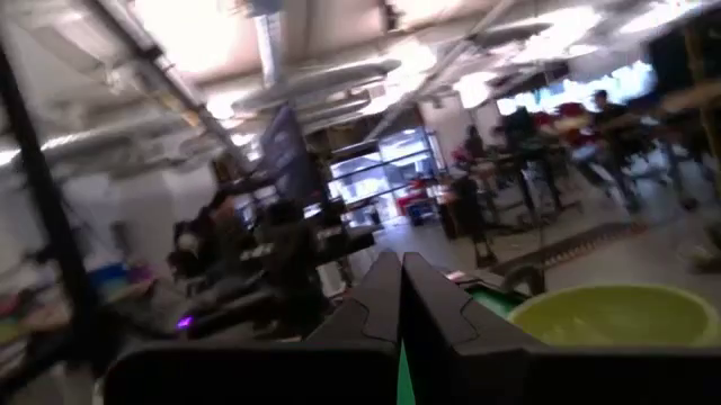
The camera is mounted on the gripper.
How far should the end effector advance along its axis to be level with the yellow-green bowl @ (597, 315) (millimetres)? Answer: 267 mm
State the lateral offset of the yellow-green bowl @ (597, 315) with respect to the gripper tips. (Unit: millimetres) Answer: Right 275 mm
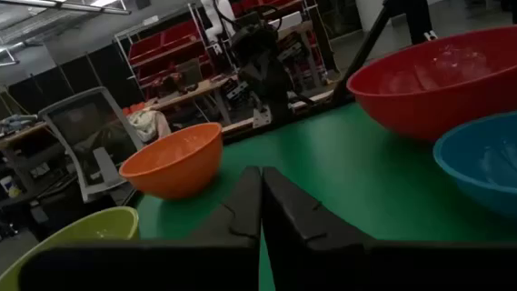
How far should the end effector advance along its axis to be level with the orange bowl @ (171, 169) (millimetres)? Answer: 363 mm
State the lateral offset of the yellow-green bowl @ (110, 224) with respect to the gripper tips. (Unit: millimetres) Answer: Left 209 mm
